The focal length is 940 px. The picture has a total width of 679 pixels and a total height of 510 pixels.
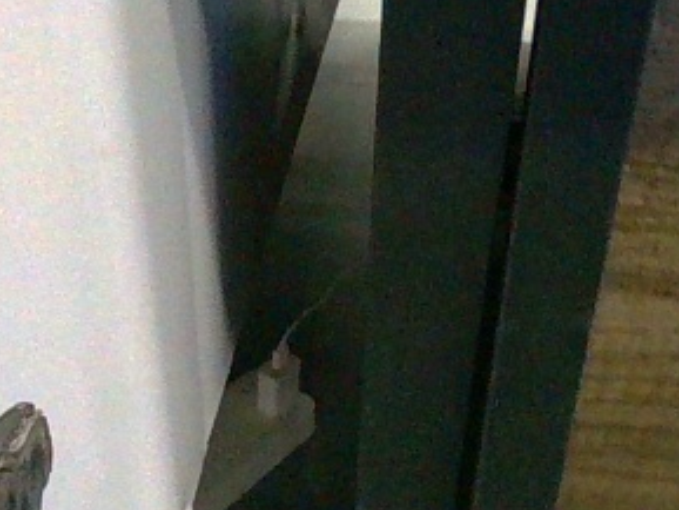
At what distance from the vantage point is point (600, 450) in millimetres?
333

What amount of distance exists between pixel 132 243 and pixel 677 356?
0.586 feet

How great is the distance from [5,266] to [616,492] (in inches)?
9.01

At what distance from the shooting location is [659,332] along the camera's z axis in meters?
0.303

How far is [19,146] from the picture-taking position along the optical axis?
0.246 meters

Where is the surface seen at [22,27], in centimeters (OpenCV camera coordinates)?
(-7.7, -5.6, 22.7)

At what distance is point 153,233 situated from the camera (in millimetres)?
277

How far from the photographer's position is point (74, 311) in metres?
0.275

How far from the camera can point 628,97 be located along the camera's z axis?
24.3 cm

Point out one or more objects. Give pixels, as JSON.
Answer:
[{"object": "small white plug", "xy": [280, 386]}]

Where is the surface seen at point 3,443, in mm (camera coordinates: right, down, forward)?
(-32, 18, 90)

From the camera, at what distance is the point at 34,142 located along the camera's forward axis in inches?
9.62

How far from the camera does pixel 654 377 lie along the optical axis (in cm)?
31.3
